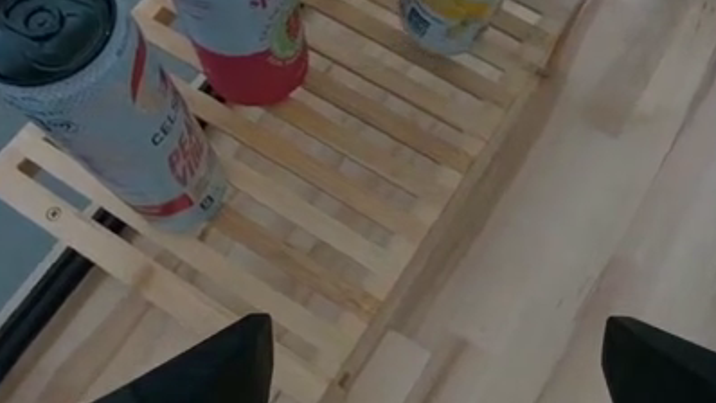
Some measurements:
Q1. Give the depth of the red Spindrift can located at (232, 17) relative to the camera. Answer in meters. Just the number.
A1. 0.300

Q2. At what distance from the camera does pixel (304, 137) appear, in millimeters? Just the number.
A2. 375

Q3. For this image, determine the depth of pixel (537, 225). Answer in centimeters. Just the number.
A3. 52.1

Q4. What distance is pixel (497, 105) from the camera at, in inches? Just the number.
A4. 14.8

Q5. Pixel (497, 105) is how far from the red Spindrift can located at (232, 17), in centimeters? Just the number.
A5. 17.2

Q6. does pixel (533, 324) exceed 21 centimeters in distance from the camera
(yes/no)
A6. Yes.

